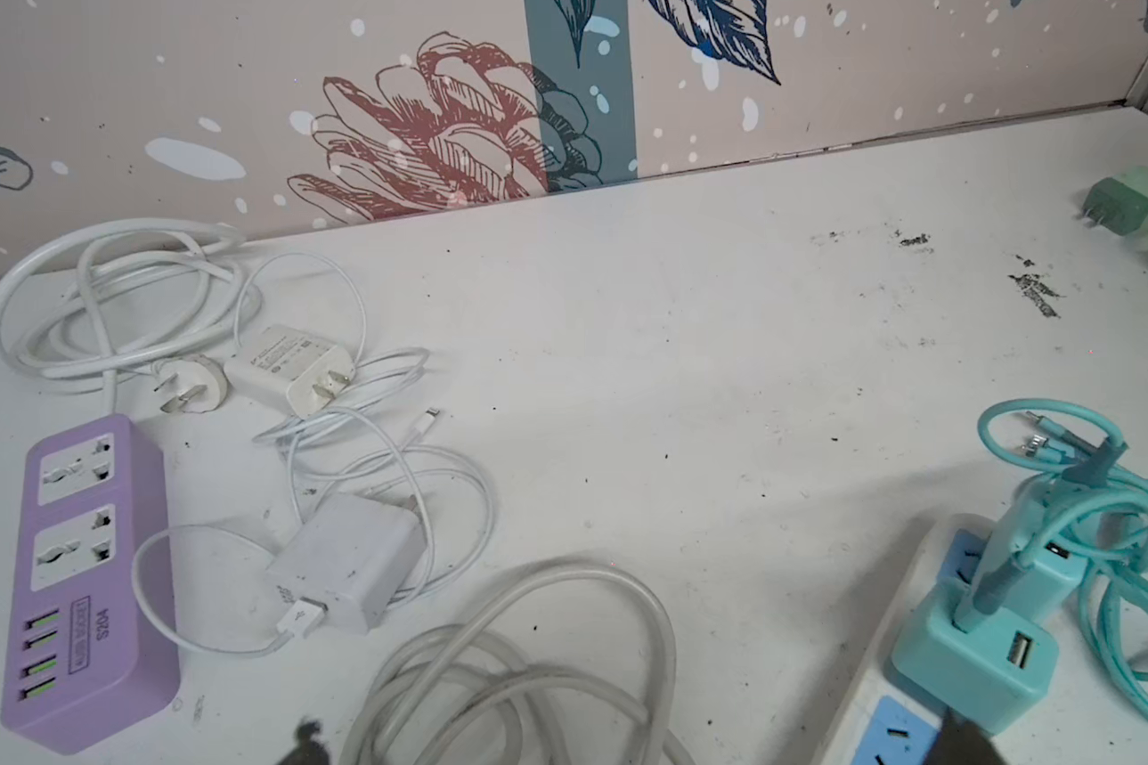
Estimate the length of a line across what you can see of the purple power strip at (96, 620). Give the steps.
Real span ≈ 16.0 cm
Edges: (84, 749), (116, 415)
Span in the image = √((116 - 84)² + (749 - 415)²) = 336 px
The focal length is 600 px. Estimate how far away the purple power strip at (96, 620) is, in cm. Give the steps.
Depth = focal length · real span / span in the image = 600 · 16.0 / 336 = 28.6 cm
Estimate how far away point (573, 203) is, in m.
0.520
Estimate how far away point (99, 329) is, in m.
0.382
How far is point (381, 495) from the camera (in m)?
0.332
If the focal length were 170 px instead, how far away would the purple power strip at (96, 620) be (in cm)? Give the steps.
Depth = focal length · real span / span in the image = 170 · 16.0 / 336 = 8.1 cm
